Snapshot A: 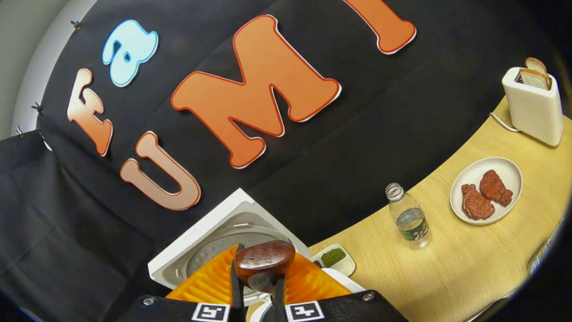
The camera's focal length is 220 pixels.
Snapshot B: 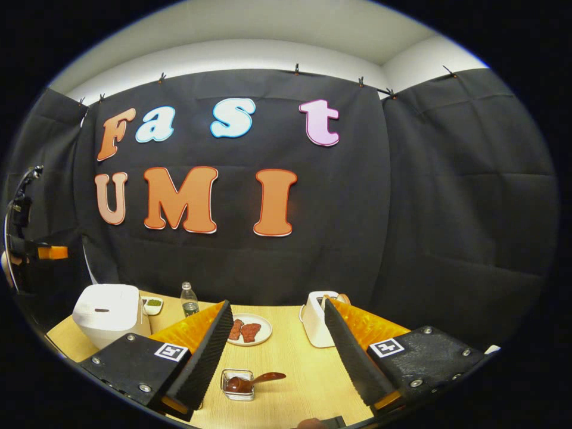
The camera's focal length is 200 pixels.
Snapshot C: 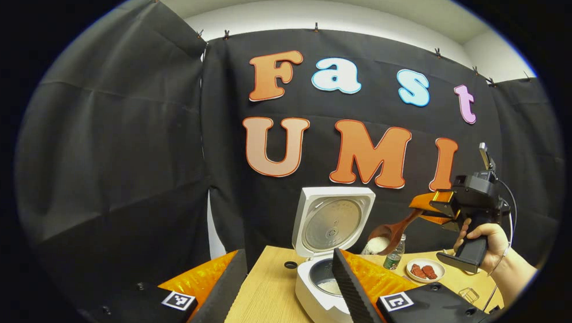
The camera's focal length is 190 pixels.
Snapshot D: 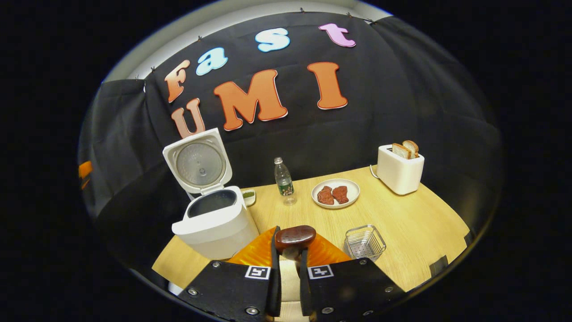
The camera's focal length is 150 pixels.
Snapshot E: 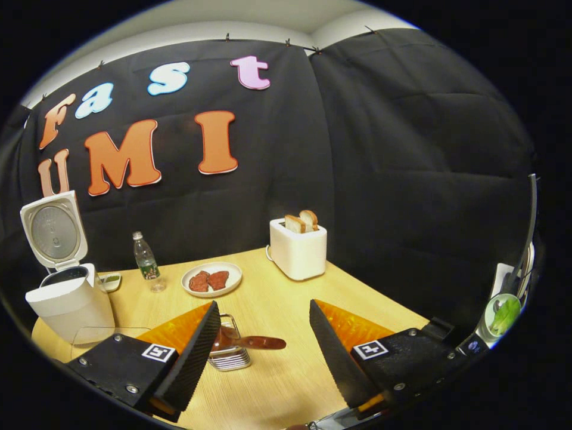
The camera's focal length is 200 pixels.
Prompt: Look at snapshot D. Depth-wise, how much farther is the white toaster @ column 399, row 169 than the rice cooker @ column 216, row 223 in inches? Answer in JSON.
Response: {"value_in": 4.9}

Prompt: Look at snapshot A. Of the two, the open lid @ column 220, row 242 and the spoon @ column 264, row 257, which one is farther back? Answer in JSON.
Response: {"value": "open lid"}

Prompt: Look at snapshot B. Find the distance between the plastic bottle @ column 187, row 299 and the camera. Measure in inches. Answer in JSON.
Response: {"value_in": 20.9}

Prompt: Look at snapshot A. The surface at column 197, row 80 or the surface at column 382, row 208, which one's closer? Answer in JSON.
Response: {"value": "surface at column 197, row 80"}

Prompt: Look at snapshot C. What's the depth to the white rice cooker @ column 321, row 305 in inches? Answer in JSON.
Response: {"value_in": 10.5}

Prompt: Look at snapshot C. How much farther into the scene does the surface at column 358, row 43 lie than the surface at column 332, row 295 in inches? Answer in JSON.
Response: {"value_in": 17.0}

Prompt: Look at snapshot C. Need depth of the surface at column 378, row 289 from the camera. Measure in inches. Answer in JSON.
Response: {"value_in": 2.8}

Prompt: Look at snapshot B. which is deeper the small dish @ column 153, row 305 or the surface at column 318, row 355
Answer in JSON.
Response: {"value": "small dish @ column 153, row 305"}

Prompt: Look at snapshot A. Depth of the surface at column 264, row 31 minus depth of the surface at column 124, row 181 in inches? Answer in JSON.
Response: {"value_in": -9.7}

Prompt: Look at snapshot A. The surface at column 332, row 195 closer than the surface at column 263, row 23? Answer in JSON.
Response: {"value": false}

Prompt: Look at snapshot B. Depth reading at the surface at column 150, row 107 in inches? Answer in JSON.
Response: {"value_in": 25.1}

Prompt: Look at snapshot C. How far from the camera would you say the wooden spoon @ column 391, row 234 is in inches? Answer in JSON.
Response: {"value_in": 12.2}

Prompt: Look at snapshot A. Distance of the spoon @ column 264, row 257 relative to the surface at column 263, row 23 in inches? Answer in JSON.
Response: {"value_in": 20.9}

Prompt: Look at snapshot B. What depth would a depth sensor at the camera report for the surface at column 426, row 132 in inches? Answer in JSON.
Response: {"value_in": 24.6}

